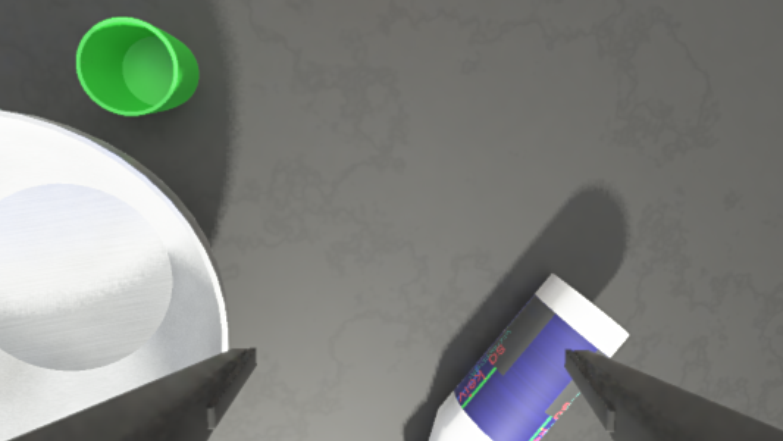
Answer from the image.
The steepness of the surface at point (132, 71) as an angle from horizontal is 0 deg.
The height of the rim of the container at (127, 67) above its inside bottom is 4.4 cm.
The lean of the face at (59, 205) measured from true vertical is 90 deg.
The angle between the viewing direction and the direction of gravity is 16 deg.
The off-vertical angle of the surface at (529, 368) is 50 deg.
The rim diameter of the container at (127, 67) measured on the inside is 3.5 cm.
